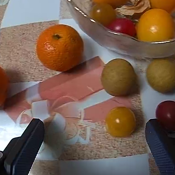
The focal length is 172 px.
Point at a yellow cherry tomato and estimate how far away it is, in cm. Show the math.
Pixel: (119, 122)
Edges: (105, 124), (135, 119)
Apparent size = √((135 - 105)² + (124 - 119)²) = 30 px
True size ≈ 2.0 cm
Distance = focal length · true size / apparent size = 172 · 2.0 / 30 = 11.5 cm
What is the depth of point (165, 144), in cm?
8.2
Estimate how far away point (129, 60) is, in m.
0.14
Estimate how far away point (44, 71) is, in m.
0.14
